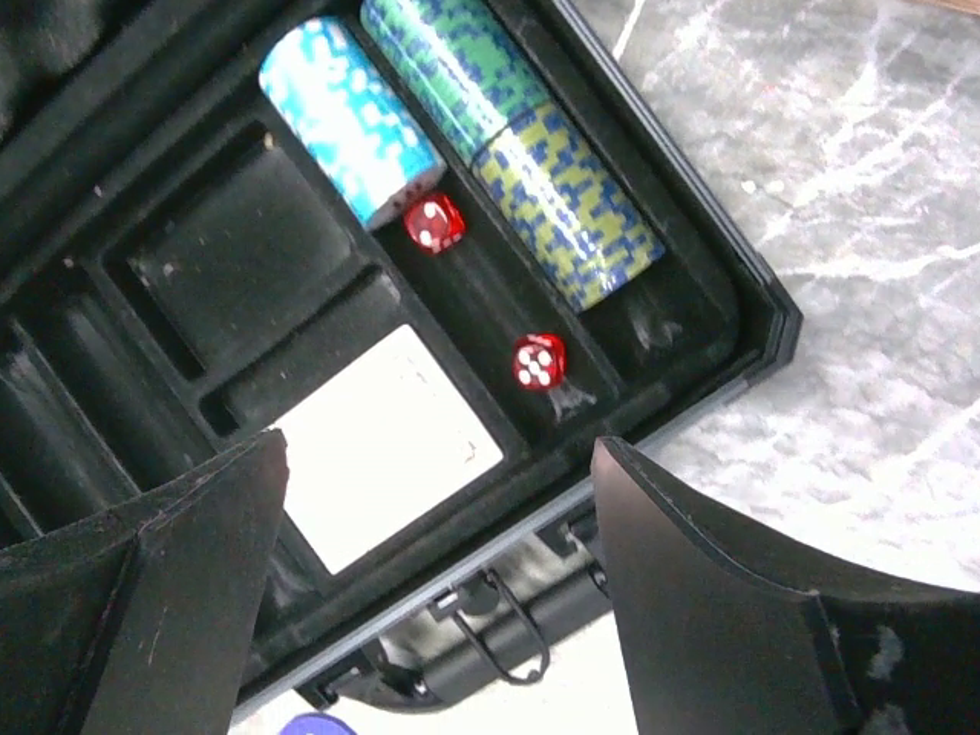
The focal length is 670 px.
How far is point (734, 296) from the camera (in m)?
0.234
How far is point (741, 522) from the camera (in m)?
0.093
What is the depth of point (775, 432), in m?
0.272
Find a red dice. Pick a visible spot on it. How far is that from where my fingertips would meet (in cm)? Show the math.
Where the fingertips would meet: at (436, 448), depth ~ 14.9 cm
Red dice: at (538, 351), depth ~ 25.7 cm
Ahead = object depth - fingertip depth = 25.7 - 14.9 = 10.8 cm
Right of the fingertips ~ 3.5 cm
Down from the fingertips ~ -2.4 cm
Distance = sqrt(ahead**2 + right**2 + down**2) = sqrt(10.8**2 + 3.5**2 + (-2.4)**2) = 11.6 cm
